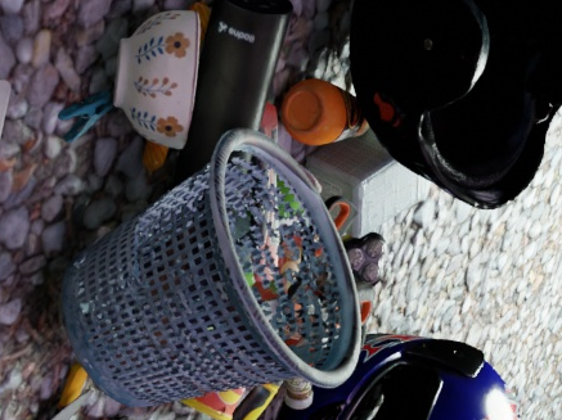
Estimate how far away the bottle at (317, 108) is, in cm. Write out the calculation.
Endpoints: (280, 121), (365, 121)
Physical size ≈ 8.8 cm
Apparent size = 365 - 280 = 85 px
Focal length ≈ 1180 px
Depth = focal length * physical size / apparent size = 1180 * 8.8 / 85 = 122.2 cm
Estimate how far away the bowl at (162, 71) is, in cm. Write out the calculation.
Endpoints: (167, 10), (151, 143)
Physical size ≈ 11.0 cm
Apparent size = sqrt((167 - 151)^2 + (143 - 10)^2) = 134 px
Depth = focal length * physical size / apparent size = 1180 * 11.0 / 134 = 96.9 cm
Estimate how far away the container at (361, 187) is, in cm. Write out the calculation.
Endpoints: (333, 143), (384, 234)
Physical size ≈ 11.4 cm
Apparent size = sqrt((384 - 333)^2 + (234 - 143)^2) = 104 px
Depth = focal length * physical size / apparent size = 1180 * 11.4 / 104 = 129.3 cm
